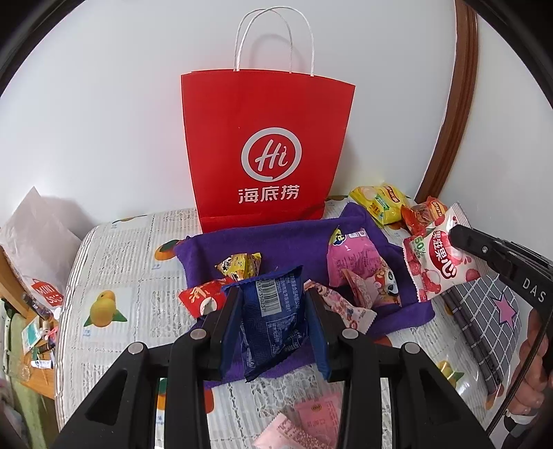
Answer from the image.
Roughly how much farther back than the blue snack packet seen at column 271, row 311 is the red bag seen at column 268, row 137?
A) 0.137 m
B) 0.255 m
Answer: A
What distance is the purple cloth seen at column 276, row 241 from the camera at?
A) 0.248 m
B) 0.122 m
C) 0.174 m
D) 0.353 m
Answer: D
Report the depth value at the white lychee packet seen at column 439, row 255.
A) 0.098 m
B) 0.143 m
Answer: B
Quick one: depth of the surface at column 129, row 221?
A) 0.377 m
B) 0.767 m
Answer: A
Which of the surface at column 206, row 185 and the surface at column 236, row 133 is at the greater distance from the camera?
A) the surface at column 236, row 133
B) the surface at column 206, row 185
Answer: B
What's farther from the viewpoint: the surface at column 287, row 75 or the surface at column 417, row 120?
A) the surface at column 417, row 120
B) the surface at column 287, row 75
Answer: A
The white lychee packet seen at column 439, row 255 and the purple cloth seen at column 276, row 241: distance?
A) 0.166 m
B) 0.383 m
C) 0.110 m
D) 0.252 m
Answer: D
